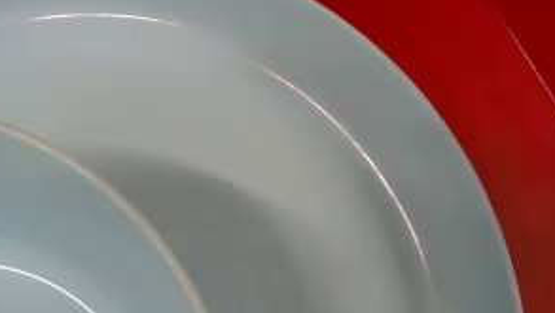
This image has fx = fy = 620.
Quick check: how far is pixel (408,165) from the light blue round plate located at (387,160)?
~0.5 centimeters

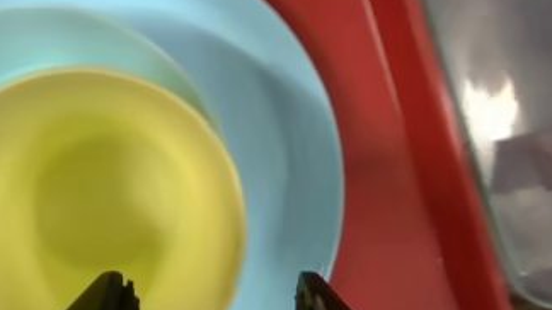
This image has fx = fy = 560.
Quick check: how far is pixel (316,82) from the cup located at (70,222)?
~10.1 centimeters

